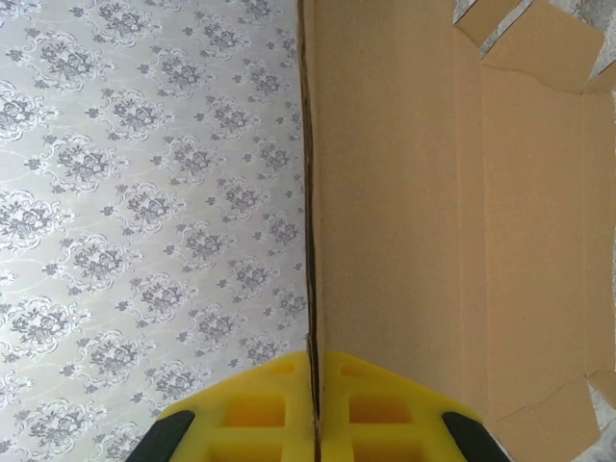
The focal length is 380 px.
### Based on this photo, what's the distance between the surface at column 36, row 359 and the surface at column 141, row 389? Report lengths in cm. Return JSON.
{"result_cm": 12.2}

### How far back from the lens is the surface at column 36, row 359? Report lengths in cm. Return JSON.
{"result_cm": 40.7}

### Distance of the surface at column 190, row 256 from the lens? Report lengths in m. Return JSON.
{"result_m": 0.507}

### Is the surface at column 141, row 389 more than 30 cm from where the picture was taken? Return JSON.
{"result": true}

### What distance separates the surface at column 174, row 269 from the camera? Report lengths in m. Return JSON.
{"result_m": 0.494}

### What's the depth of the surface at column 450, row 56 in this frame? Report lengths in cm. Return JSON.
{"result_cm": 24.4}

